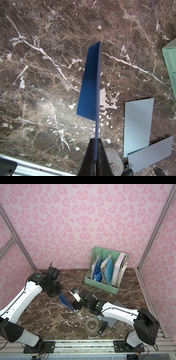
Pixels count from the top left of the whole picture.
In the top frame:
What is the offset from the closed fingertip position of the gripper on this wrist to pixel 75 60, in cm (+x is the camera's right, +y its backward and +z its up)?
(-3.9, -16.8, 11.7)

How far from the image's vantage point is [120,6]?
9.80 inches

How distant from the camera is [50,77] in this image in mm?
263

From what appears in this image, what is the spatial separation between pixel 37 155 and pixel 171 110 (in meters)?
0.50

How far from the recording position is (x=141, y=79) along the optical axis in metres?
0.31

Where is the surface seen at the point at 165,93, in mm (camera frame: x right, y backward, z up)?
(288, -340, -17)

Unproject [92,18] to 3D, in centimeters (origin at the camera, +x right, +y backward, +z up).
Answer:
(1.1, -24.6, 16.3)

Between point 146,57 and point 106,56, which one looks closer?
point 106,56

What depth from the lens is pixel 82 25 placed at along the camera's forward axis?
246 mm

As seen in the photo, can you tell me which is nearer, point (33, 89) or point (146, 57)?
point (33, 89)

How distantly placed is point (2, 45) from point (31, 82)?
92mm

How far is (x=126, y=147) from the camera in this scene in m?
0.36

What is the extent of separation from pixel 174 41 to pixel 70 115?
385mm

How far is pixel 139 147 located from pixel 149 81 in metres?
0.25

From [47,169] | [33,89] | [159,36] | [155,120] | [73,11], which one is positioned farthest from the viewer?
[155,120]

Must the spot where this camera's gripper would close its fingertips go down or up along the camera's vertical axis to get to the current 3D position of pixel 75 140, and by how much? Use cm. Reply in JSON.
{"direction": "down", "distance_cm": 10.7}

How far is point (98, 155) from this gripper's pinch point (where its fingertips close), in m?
0.02

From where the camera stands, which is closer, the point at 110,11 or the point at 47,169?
the point at 110,11

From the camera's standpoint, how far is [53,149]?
1.032ft

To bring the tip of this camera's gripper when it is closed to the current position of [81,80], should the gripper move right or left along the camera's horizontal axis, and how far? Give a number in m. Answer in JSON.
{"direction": "left", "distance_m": 0.024}

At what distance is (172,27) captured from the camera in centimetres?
28.5

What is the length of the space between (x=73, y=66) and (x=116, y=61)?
0.407ft

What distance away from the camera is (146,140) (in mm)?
371

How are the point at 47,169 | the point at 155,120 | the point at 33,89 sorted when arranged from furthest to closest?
the point at 155,120 → the point at 47,169 → the point at 33,89

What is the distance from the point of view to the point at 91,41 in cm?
25.8

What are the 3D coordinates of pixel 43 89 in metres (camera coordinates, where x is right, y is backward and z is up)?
(-0.115, -0.268, -0.005)

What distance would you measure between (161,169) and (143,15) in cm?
61.3
